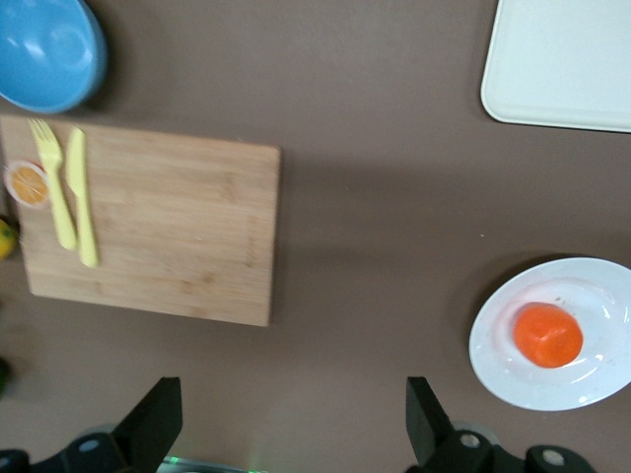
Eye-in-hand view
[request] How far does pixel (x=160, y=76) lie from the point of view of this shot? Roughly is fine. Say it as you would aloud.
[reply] seventeen inches
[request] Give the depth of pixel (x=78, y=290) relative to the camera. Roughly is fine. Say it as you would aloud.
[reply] twenty inches
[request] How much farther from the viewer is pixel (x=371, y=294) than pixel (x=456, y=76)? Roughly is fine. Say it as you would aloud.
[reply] four inches
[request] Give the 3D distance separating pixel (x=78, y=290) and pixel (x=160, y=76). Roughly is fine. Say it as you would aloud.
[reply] twelve inches
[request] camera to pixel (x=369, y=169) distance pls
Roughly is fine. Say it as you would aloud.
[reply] eighteen inches
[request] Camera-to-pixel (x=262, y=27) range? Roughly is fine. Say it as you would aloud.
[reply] sixteen inches
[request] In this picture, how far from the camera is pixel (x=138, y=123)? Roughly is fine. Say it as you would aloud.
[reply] eighteen inches
